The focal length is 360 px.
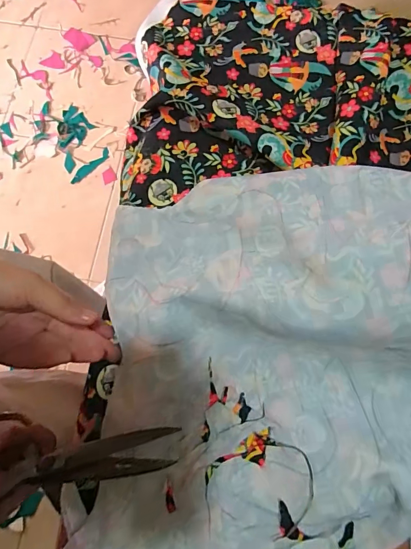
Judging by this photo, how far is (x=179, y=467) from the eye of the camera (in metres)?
0.32

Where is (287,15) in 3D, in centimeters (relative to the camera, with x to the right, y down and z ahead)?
(9.0, -28.5, 34.2)

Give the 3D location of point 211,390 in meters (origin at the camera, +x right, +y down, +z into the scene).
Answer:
(0.009, 0.090, 0.333)

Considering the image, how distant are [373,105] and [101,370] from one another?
345 millimetres

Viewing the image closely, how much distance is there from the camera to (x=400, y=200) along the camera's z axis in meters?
0.28

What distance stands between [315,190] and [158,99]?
6.93 inches

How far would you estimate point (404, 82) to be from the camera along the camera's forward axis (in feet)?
1.07

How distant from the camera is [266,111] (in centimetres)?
34.1

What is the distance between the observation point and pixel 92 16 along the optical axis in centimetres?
112.8

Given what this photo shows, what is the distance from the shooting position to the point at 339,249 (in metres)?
0.27

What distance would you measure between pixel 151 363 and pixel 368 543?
21.8cm

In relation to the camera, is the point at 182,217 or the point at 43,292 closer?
the point at 43,292

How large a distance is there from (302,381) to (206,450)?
96 mm

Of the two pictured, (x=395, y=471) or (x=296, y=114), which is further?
(x=296, y=114)

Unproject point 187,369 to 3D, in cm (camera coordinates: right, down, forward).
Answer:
(-1.2, 7.2, 32.6)

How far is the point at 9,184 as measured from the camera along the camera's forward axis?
1.12m

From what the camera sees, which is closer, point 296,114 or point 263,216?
point 263,216

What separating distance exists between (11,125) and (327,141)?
1.13m

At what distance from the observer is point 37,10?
115.1 centimetres

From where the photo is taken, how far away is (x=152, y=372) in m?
0.32

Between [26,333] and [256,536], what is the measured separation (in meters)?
0.23
